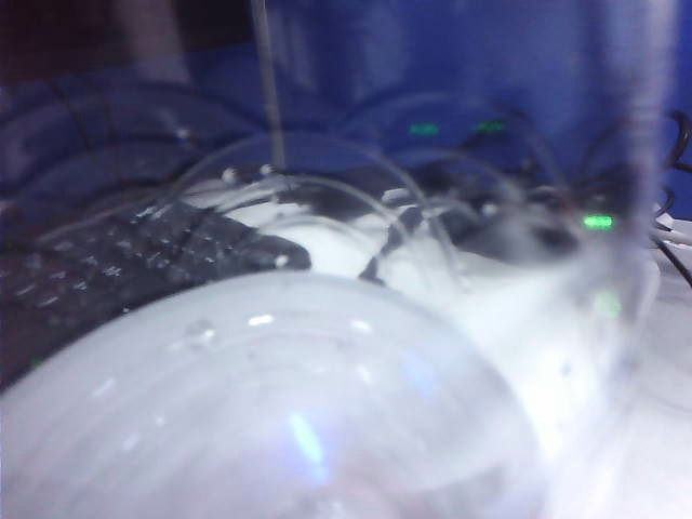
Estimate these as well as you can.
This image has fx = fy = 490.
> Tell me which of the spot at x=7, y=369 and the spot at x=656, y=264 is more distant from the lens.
the spot at x=656, y=264
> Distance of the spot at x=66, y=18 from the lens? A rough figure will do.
28 centimetres
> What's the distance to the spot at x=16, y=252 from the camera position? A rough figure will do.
29 centimetres
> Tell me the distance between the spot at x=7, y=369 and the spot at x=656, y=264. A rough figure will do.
37 centimetres
